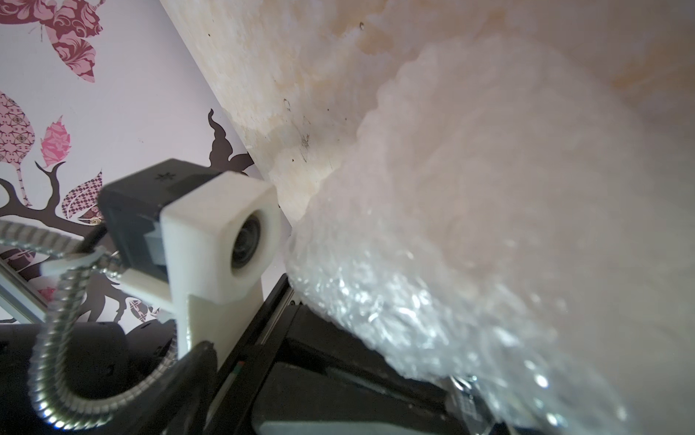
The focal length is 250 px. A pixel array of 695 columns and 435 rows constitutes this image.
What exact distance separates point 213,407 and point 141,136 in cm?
56.9

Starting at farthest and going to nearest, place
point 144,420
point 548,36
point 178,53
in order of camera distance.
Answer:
point 178,53 > point 548,36 > point 144,420

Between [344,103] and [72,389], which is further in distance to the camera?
[344,103]

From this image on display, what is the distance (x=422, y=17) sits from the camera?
0.12 metres

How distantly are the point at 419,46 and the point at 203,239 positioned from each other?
0.421ft

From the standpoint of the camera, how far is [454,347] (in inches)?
3.31

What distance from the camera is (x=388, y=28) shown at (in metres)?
0.13

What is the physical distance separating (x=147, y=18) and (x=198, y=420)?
665mm

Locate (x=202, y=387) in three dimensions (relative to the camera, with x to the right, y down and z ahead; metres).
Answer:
(-0.050, 0.055, 0.085)

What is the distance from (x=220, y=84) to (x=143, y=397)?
484 millimetres

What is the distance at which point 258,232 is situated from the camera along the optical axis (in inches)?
3.46

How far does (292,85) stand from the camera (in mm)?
239

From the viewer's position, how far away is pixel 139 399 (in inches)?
2.60

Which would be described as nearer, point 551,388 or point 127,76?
point 551,388

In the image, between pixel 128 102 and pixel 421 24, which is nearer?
pixel 421 24

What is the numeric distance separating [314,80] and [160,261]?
18.2 cm

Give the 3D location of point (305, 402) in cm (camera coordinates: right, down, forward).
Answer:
(-1.6, 6.5, 9.5)

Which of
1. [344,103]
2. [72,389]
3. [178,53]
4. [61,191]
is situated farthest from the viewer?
[178,53]

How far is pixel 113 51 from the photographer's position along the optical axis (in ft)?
1.45

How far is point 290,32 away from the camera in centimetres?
19.8

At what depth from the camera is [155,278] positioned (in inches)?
3.13

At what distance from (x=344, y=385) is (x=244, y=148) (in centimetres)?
58.3

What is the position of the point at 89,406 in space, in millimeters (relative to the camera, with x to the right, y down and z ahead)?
(-113, 77, 107)
